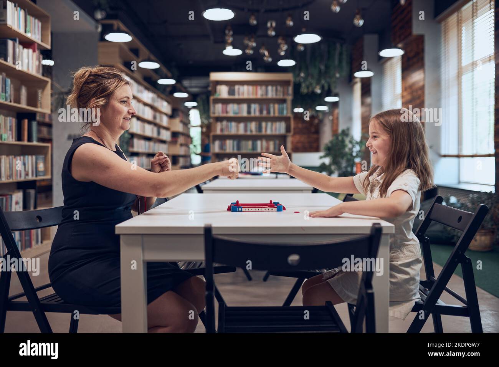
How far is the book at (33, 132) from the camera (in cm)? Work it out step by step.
Edge pixels: (33, 120), (33, 142)
True size ≈ 23.2 cm
Apparent size = 142 − 120 = 22 px
Focal length ≈ 390 px
Distance from the camera = focal length × true size / apparent size = 390 × 23.2 / 22 = 411.3 cm
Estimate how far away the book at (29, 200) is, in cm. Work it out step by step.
Edge pixels: (30, 189), (29, 210)
True size ≈ 22.2 cm
Apparent size = √((30 − 29)² + (210 − 189)²) = 21 px
Distance from the camera = focal length × true size / apparent size = 390 × 22.2 / 21 = 412.3 cm
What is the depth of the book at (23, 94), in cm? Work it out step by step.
Edge pixels: (23, 85), (23, 105)
True size ≈ 21.0 cm
Apparent size = 105 − 85 = 20 px
Distance from the camera = focal length × true size / apparent size = 390 × 21.0 / 20 = 409.5 cm
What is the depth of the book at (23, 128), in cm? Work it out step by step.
Edge pixels: (24, 118), (24, 141)
True size ≈ 24.2 cm
Apparent size = 141 − 118 = 23 px
Distance from the camera = focal length × true size / apparent size = 390 × 24.2 / 23 = 410.3 cm
